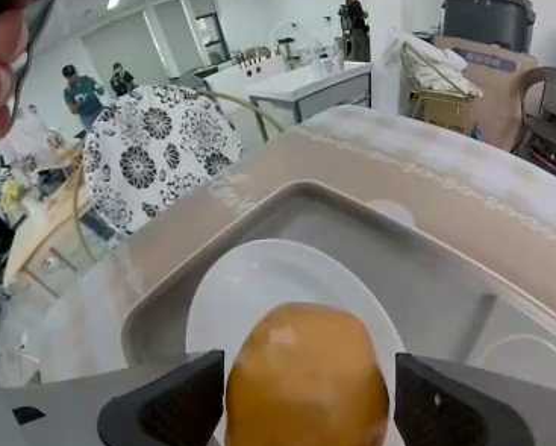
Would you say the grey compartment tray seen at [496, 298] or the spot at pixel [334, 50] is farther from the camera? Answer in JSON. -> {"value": "spot at pixel [334, 50]"}
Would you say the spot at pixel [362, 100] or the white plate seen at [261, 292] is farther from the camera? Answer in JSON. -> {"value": "spot at pixel [362, 100]"}
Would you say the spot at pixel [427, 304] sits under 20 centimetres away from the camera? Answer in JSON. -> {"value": true}
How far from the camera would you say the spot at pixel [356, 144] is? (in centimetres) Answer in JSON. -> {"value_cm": 30.2}
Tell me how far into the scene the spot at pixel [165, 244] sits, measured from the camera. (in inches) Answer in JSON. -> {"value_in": 9.8}
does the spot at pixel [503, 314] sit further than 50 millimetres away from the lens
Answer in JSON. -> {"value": true}
